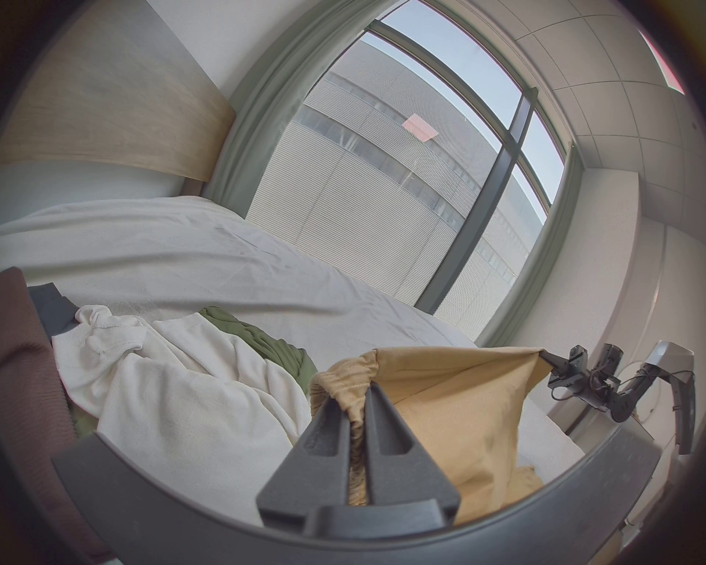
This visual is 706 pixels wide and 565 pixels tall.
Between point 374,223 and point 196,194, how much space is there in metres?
1.04

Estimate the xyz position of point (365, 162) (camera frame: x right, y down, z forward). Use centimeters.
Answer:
(8.0, -74.0, 105.1)

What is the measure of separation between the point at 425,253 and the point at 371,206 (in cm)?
52.8

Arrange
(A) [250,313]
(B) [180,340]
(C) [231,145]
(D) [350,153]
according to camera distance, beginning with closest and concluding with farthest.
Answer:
1. (B) [180,340]
2. (A) [250,313]
3. (C) [231,145]
4. (D) [350,153]

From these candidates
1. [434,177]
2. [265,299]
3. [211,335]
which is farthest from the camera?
[434,177]

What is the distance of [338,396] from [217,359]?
16.4 cm

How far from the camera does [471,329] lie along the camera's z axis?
154.8 centimetres

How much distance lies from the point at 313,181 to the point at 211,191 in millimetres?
568

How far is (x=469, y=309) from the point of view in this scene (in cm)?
146.6

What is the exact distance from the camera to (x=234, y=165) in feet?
2.49

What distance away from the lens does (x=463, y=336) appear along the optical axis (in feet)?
4.12

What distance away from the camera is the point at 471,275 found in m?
1.36

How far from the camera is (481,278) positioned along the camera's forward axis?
1394 mm

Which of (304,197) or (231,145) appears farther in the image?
(304,197)

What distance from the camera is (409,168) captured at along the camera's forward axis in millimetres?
1112

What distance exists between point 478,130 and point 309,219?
1.52 metres

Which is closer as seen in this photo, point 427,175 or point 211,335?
point 211,335

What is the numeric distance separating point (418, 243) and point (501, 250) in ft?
2.60

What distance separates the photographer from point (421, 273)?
1.39 m

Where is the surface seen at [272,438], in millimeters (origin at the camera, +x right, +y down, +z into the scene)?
(-60, 116, 110)

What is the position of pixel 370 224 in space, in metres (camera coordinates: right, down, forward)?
(0.113, -0.372, 1.183)

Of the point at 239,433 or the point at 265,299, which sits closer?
the point at 239,433

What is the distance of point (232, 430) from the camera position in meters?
0.10
